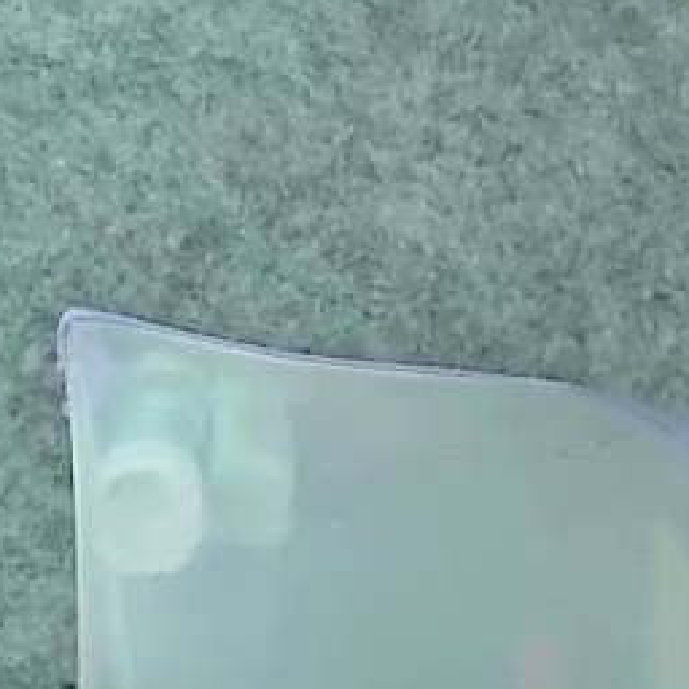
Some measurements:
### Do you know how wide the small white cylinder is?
2.2 cm

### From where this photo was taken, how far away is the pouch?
26.9 cm

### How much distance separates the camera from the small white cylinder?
25.7 cm

